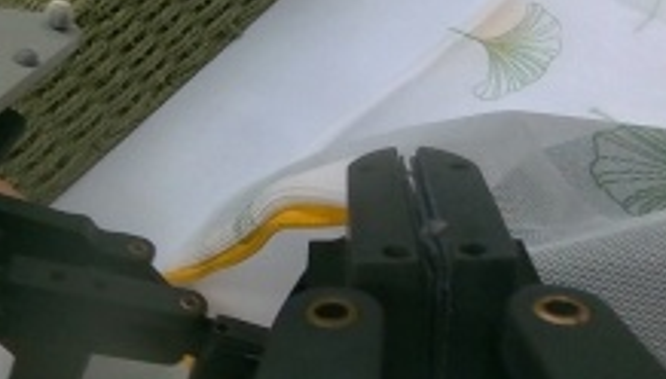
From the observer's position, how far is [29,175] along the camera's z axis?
13.34 inches

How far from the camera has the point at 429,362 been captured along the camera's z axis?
0.08 metres

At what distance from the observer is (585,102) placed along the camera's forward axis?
27.5 cm

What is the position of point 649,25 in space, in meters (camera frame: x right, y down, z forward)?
(0.140, -0.073, 0.287)

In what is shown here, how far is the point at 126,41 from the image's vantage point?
1.130 feet

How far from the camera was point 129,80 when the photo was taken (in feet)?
1.16

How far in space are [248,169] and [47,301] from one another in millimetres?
168

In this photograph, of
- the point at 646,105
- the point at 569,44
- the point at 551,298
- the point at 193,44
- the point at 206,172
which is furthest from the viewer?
the point at 193,44

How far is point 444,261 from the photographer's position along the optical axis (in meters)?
0.08

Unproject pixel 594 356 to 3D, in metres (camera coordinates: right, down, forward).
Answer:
(0.025, 0.016, 0.064)

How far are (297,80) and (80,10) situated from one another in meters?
0.11

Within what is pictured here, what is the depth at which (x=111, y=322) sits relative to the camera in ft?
0.54

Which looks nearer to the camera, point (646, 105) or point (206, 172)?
point (646, 105)

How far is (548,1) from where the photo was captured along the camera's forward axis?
317mm

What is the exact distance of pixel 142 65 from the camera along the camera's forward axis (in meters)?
0.35

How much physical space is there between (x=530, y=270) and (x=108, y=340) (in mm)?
121

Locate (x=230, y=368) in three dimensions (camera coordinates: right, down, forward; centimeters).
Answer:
(-2.7, 4.8, 18.0)

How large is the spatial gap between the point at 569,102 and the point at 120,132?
0.758 feet

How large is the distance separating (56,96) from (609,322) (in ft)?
1.04

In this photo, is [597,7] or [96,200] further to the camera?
[96,200]

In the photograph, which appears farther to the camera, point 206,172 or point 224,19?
point 224,19

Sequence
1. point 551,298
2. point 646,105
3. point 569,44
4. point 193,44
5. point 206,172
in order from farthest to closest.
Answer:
point 193,44 > point 206,172 > point 569,44 > point 646,105 > point 551,298
